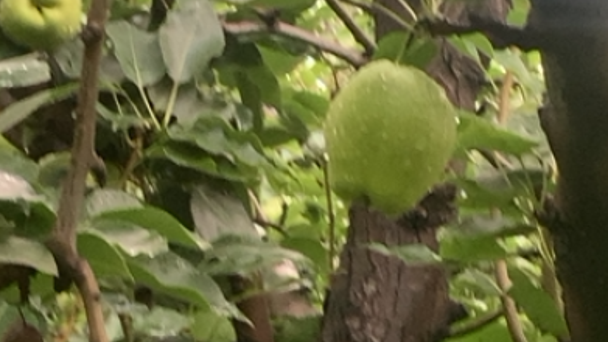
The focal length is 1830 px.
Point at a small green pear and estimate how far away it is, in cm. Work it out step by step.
Pixel: (389, 137)
Edges: (380, 210), (398, 66)
Apparent size = √((398 - 380)² + (210 - 66)²) = 145 px
Physical size ≈ 7.8 cm
Depth = focal length · physical size / apparent size = 1830 · 7.8 / 145 = 98.4 cm
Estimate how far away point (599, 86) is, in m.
0.84
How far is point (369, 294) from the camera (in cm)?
129.3
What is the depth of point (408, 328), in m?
1.31
